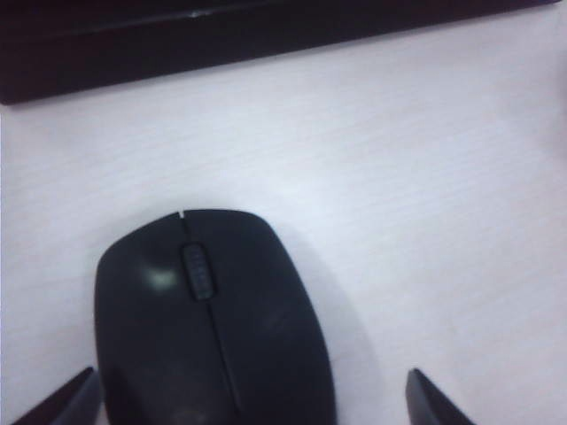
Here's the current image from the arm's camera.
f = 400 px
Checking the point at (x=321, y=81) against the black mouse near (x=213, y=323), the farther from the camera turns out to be the point at (x=321, y=81).
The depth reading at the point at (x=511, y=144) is 195mm.
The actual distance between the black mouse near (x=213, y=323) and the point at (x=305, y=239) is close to 57mm.
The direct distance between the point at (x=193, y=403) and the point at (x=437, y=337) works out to 96mm.
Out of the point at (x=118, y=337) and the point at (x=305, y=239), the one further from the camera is the point at (x=305, y=239).
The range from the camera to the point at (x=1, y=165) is 140mm.
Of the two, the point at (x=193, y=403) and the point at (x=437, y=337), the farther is the point at (x=437, y=337).
